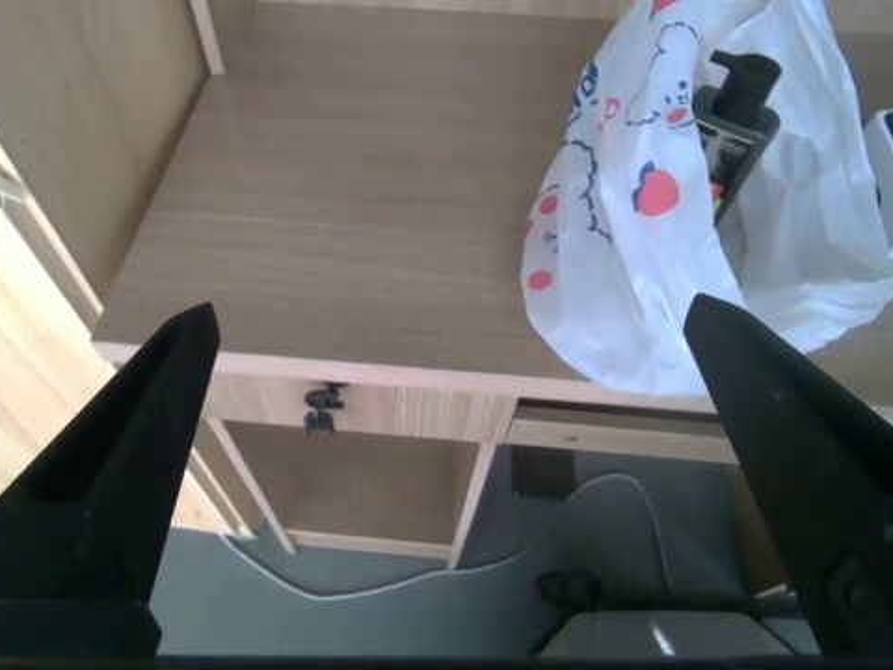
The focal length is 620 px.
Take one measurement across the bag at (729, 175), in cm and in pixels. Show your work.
True size ≈ 26.1 cm
Endpoints: (522, 247), (862, 129)
Apparent size = √((862 - 522)² + (247 - 129)²) = 360 px
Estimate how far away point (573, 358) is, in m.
0.403
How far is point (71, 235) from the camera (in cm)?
46.6
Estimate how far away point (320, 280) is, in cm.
48.3
